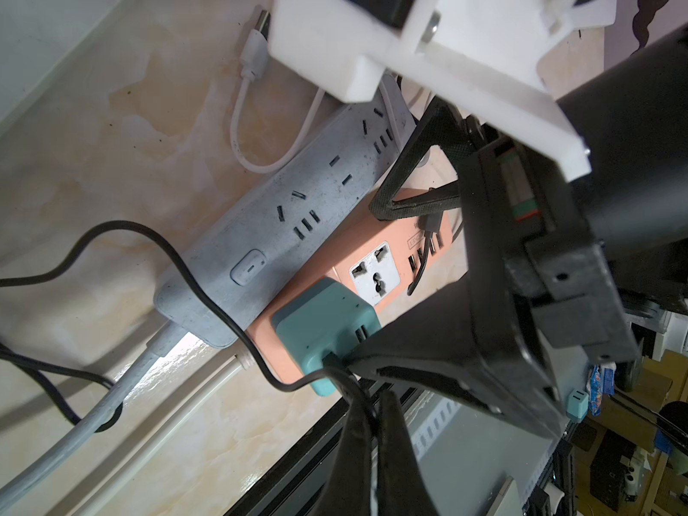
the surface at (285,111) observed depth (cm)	17
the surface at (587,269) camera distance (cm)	7
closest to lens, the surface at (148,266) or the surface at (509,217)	surface at (509,217)
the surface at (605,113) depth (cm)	8
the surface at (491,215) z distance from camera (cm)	9
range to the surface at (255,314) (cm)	16
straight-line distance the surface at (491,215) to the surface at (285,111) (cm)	14
